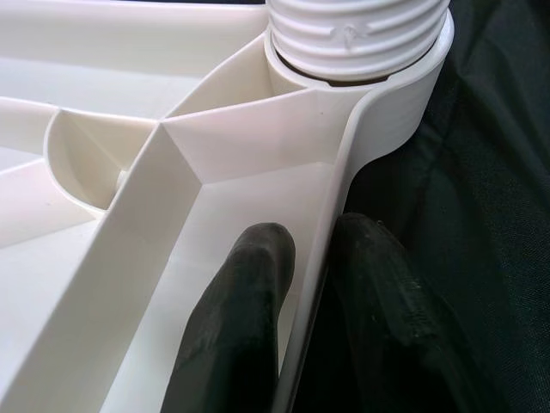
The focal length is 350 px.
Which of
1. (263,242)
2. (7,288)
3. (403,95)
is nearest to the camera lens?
(263,242)

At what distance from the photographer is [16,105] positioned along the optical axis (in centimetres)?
14.7

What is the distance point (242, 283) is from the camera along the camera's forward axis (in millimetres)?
65

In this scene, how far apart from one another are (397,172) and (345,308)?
0.059 m

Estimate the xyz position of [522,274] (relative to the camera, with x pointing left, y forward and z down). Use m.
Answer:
(-0.066, 0.095, 0.019)

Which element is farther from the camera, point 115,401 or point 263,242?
point 115,401

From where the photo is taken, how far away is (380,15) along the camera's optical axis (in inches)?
3.34

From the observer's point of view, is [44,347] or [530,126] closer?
[44,347]

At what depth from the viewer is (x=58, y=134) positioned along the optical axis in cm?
12.3

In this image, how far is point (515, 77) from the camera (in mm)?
124

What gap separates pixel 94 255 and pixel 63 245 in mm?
58

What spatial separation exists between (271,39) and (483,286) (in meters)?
0.097

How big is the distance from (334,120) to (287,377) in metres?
0.074

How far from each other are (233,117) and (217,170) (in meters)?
0.028

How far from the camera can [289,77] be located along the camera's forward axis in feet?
0.345

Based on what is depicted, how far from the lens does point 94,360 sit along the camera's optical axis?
0.104m

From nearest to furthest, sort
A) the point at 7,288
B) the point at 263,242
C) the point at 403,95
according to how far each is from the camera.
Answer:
the point at 263,242, the point at 403,95, the point at 7,288

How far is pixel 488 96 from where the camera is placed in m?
0.120

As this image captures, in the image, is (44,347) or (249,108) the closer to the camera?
(44,347)

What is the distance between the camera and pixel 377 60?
3.71 inches

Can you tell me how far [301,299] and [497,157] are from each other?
0.084 metres

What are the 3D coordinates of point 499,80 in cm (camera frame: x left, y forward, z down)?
(-7.9, 12.5, -4.5)

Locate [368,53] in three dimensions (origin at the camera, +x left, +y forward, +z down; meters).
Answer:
(-0.023, 0.093, -0.040)
